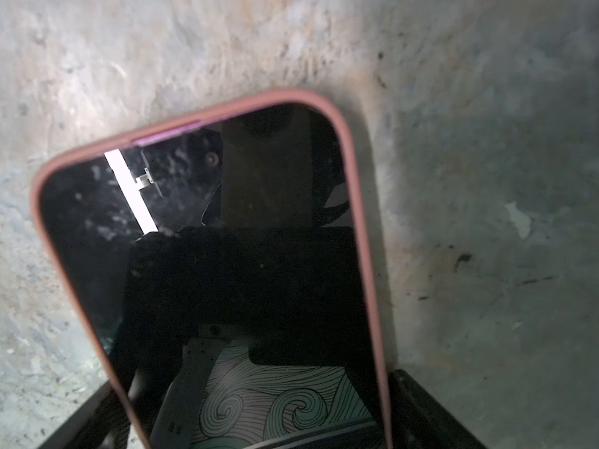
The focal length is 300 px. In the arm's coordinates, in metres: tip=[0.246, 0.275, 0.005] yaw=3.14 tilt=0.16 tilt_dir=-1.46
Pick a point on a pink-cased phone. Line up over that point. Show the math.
Pink-cased phone: at (154, 133)
Going straight down, the gripper lands at: (252, 389)
Offset right in the image ≈ -0.023 m
Offset up in the image ≈ 0.073 m
Image right, in the arm's axes = (cos(yaw), sin(yaw)) = (cos(3.14), sin(3.14)) = (-1.000, 0.002)
Image up, in the arm's axes = (-sin(yaw), cos(yaw)) = (-0.002, -1.000)
Move = offset right × image right + offset up × image up = -0.023 × (-1.000, 0.002) + 0.073 × (-0.002, -1.000) = (0.023, -0.073) m
New position = tip + move = (0.246, 0.275) + (0.023, -0.073) = (0.269, 0.202) m
Length of the move = √(0.023² + (-0.073)²) = 0.077 m
Lined up before moving (within 0.02 m)? 0.077 ≥ 0.02, so no
